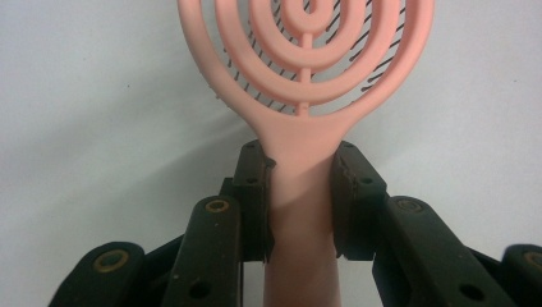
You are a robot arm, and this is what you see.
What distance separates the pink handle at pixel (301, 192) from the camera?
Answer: I'd say 0.079 meters.
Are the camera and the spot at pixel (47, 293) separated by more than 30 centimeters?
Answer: no
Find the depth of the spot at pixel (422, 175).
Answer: It's about 0.143 meters away.
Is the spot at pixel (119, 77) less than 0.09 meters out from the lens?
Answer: no
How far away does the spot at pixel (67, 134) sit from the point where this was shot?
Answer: I'd estimate 0.141 meters.
